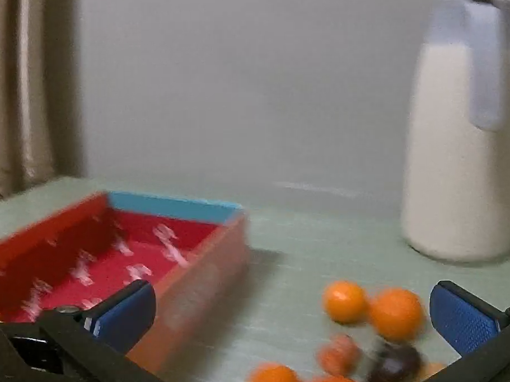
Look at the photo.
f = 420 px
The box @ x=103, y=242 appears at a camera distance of 0.41 meters.
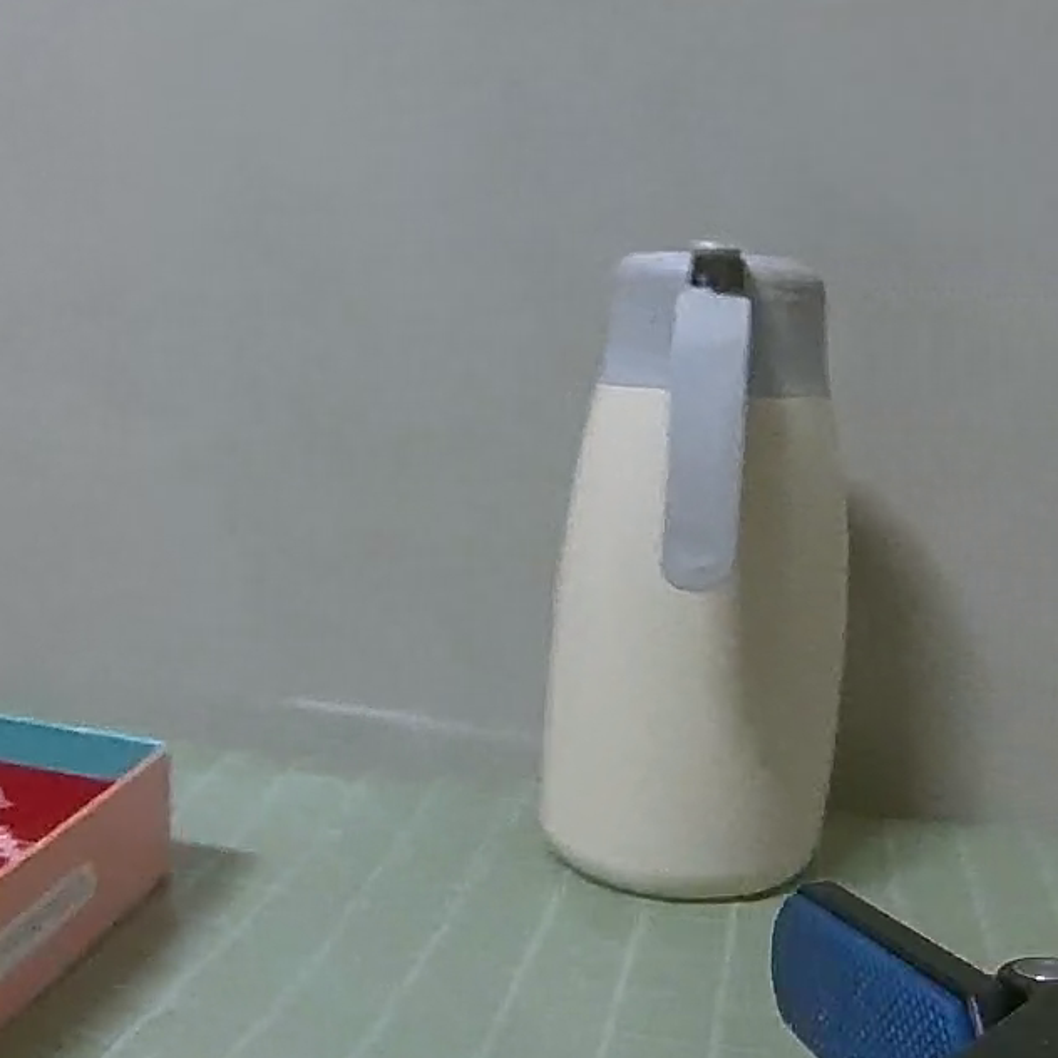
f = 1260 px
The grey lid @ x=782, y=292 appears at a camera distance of 0.48 meters.
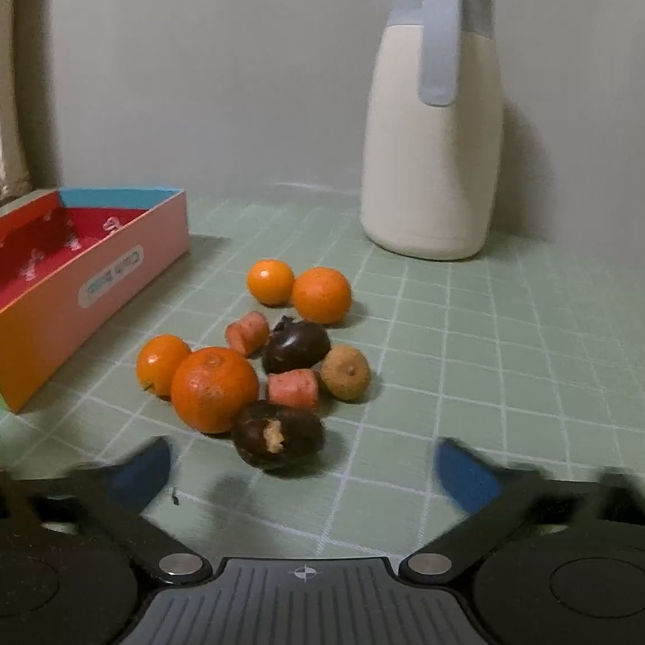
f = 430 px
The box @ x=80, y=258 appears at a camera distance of 0.24 meters.
